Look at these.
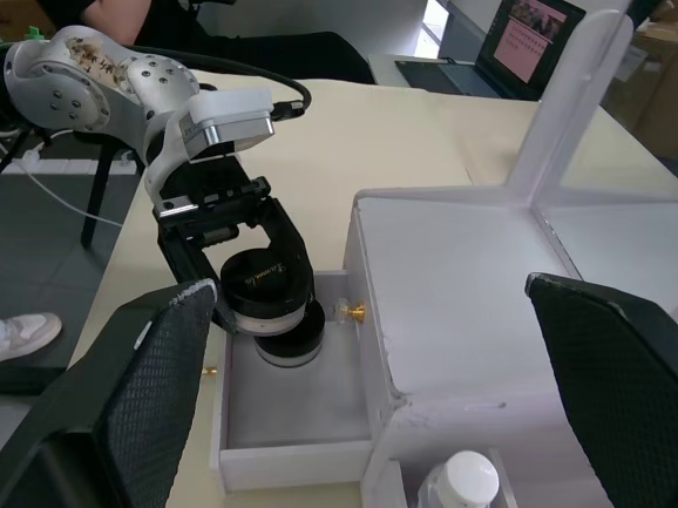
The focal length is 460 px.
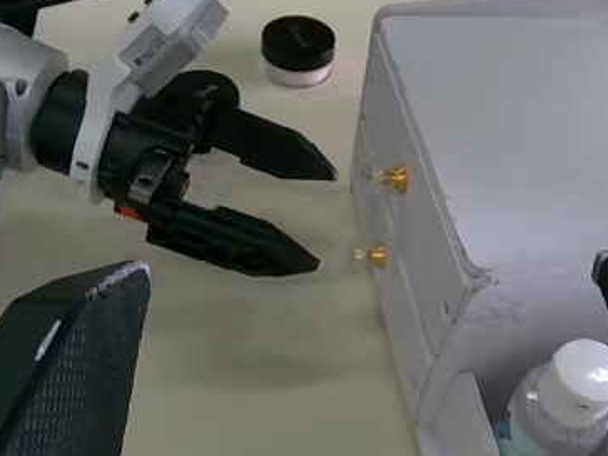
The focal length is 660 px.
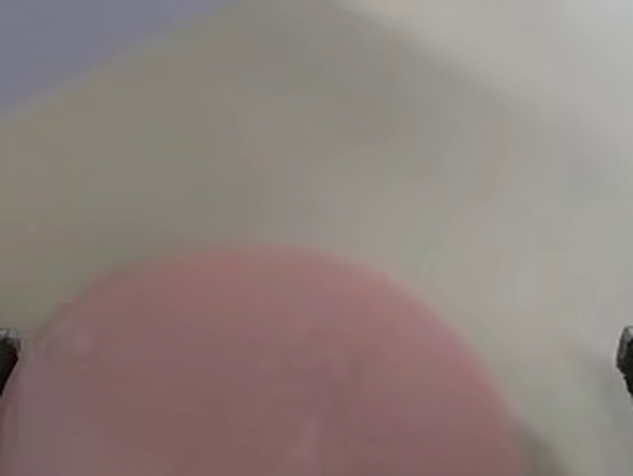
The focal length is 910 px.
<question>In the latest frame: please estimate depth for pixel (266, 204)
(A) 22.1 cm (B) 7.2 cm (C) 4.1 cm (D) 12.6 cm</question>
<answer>D</answer>
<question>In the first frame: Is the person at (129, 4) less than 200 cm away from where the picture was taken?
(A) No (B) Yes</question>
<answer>B</answer>
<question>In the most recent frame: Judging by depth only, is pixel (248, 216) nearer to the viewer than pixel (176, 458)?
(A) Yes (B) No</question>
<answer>B</answer>
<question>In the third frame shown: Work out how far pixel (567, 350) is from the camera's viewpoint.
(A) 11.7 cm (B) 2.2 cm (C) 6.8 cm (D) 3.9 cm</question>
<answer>A</answer>
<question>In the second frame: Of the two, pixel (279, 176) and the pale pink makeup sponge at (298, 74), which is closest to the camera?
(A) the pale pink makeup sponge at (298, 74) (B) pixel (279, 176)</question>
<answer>B</answer>
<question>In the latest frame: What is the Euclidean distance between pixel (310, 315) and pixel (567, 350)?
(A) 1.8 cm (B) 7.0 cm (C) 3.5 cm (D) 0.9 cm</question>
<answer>C</answer>
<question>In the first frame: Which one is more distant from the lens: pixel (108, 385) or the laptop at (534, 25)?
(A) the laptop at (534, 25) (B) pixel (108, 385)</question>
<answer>A</answer>
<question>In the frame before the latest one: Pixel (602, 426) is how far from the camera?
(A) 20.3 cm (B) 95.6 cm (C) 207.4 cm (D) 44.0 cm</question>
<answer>A</answer>
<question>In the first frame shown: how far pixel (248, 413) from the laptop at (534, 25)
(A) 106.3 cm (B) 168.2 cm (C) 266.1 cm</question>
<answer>A</answer>
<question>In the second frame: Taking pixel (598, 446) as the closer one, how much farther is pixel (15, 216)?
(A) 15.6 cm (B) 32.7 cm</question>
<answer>A</answer>
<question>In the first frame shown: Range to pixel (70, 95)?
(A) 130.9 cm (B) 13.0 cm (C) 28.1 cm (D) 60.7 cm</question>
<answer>C</answer>
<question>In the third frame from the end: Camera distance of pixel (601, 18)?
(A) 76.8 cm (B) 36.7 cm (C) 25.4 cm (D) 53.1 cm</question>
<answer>C</answer>
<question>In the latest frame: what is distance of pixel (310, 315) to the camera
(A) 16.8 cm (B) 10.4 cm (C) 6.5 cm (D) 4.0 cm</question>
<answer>B</answer>
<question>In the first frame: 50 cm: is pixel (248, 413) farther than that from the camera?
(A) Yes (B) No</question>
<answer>B</answer>
